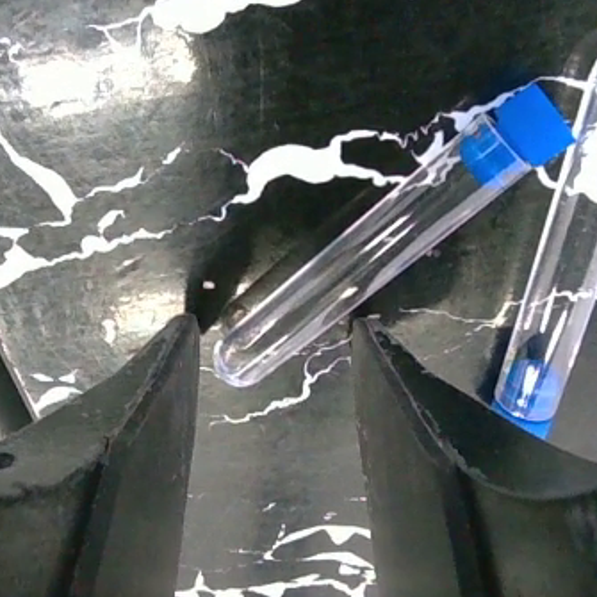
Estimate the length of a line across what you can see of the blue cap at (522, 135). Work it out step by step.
Real size ≈ 1.7 cm
Edges: (473, 172), (557, 109)
Size in pixels = √((557 - 473)² + (172 - 109)²) = 105 px
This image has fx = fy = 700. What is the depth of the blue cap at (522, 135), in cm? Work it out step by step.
Distance from the camera = focal length · real size / size in pixels = 700 · 1.7 / 105 = 11.3 cm
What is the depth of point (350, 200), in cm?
13.6
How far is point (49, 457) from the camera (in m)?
0.076
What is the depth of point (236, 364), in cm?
15.8
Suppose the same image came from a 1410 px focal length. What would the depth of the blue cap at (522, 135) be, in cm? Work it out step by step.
Distance from the camera = focal length · real size / size in pixels = 1410 · 1.7 / 105 = 22.8 cm
